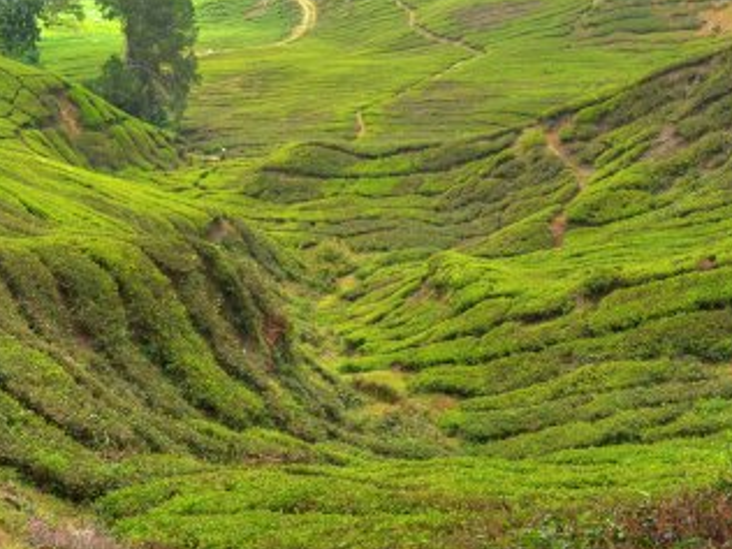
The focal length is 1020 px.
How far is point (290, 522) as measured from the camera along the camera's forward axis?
19.0 m

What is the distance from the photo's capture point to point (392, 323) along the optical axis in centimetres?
4956

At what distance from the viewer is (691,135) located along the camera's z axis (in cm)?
6217

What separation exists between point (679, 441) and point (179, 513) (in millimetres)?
15762

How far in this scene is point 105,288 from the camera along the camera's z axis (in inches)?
1189

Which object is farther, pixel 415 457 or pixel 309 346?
pixel 309 346

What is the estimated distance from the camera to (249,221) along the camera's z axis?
225 ft

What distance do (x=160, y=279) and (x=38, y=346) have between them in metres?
7.29

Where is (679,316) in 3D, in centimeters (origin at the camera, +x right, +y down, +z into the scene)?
(1124, 146, 3828)

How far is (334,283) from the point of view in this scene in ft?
203

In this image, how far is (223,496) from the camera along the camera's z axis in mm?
20401

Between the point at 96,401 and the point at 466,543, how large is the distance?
1270 cm

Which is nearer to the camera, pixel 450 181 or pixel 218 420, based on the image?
pixel 218 420

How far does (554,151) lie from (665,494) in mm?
56117

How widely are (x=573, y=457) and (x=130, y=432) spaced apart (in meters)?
12.9

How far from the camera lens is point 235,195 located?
254ft

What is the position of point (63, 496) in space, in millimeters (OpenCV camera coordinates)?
(-5928, 4363, 19836)

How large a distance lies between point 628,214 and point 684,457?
3248 cm

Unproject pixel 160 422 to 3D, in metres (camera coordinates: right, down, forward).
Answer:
(-5.25, 3.79, 26.02)

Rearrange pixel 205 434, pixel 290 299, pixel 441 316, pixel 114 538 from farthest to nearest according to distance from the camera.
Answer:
pixel 290 299 > pixel 441 316 > pixel 205 434 > pixel 114 538

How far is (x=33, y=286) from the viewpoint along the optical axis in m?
28.8

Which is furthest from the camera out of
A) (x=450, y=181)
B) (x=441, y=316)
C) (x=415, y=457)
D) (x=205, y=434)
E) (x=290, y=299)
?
(x=450, y=181)

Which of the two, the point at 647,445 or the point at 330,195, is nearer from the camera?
the point at 647,445
